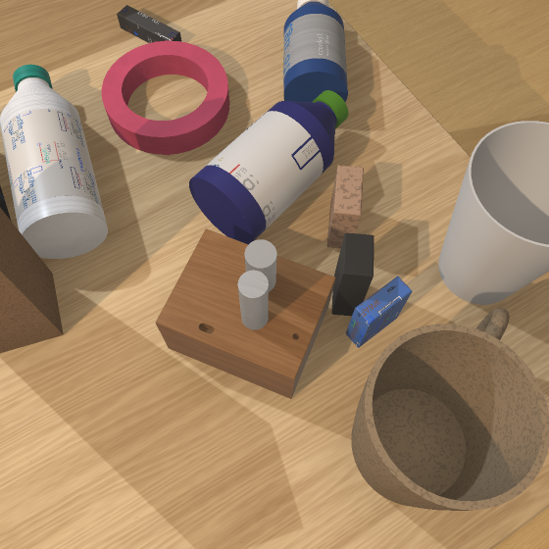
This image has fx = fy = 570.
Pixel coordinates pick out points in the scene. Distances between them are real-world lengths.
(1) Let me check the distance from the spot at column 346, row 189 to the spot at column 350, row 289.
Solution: 78 millimetres.
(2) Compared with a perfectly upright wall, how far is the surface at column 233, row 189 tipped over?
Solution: 74 deg.
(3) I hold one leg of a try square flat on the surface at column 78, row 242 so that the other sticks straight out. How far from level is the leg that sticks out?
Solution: 0 deg.
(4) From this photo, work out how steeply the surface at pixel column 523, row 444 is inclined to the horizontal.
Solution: 87 deg.
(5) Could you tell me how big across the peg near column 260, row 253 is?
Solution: 20 millimetres.
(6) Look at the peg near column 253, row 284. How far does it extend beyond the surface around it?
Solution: 54 millimetres.
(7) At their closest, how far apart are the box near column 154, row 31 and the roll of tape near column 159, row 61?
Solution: 6 millimetres.
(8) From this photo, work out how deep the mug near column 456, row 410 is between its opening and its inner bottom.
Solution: 104 millimetres.
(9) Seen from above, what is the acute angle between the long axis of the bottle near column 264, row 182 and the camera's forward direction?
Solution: 40 deg.
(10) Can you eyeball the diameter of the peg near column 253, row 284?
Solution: 18 millimetres.
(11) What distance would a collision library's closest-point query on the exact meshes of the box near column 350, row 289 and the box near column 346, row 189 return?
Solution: 27 millimetres.
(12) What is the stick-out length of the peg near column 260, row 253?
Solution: 40 millimetres.
